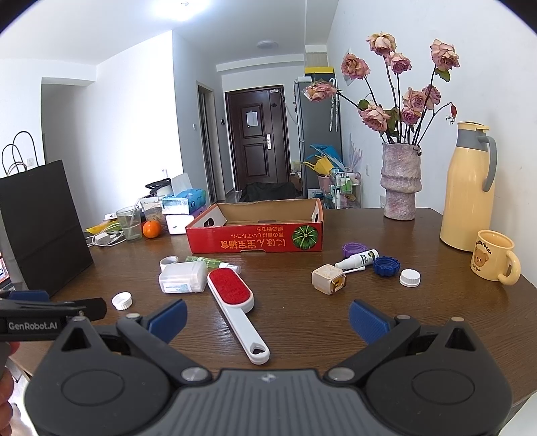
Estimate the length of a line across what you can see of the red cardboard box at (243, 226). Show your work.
Physical size ≈ 32.4 cm
Endpoints: (185, 228), (323, 224)
Size in the image = √((323 − 185)² + (228 − 224)²) = 138 px
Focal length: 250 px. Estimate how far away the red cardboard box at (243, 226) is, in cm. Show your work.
Distance = focal length × physical size / size in the image = 250 × 32.4 / 138 = 58.7 cm
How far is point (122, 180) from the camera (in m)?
2.929
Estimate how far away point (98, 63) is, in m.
2.248
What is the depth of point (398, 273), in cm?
43.9
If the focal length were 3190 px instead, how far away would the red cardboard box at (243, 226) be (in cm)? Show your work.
Distance = focal length × physical size / size in the image = 3190 × 32.4 / 138 = 749.0 cm
